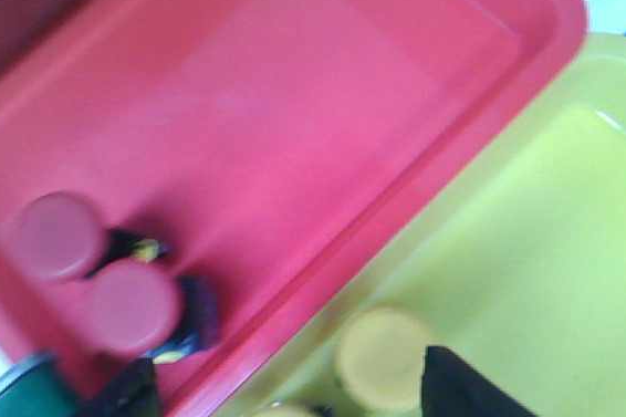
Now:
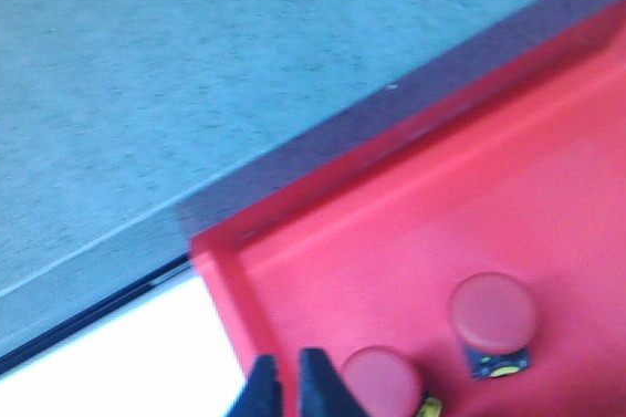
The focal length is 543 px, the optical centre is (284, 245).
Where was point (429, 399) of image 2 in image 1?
[142, 243]
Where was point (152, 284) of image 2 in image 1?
out of view
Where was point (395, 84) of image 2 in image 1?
out of view
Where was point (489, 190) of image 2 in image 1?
[181, 19]
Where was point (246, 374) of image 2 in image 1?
out of view
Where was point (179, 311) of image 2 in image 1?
out of view
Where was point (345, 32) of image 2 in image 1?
out of view
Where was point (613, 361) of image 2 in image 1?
[317, 160]
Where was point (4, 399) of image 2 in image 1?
out of view
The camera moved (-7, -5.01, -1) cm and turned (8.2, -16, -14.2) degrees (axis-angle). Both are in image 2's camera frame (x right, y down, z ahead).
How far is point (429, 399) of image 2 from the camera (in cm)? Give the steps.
Match in image 1: (142, 243)
Lens distortion: small
Corrected for the turn = (142, 243) rotated by (-8.2, 16, 14.2) degrees = (290, 304)
Disparity in x = 290 - 429 = -139 px
Pixels from centre = 290 - 284 = 6 px
Depth = (focal length · move right - pixels from centre · move ahead) / disparity = (543 · (-7) - 6 · (-1)) / (-139) = (-3801 - (-6)) / (-139) = -3795 / (-139) = 27.3 cm
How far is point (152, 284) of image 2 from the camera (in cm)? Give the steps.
Match in image 1: out of view, so can't triangulate
Depth ≈ 39.3 cm
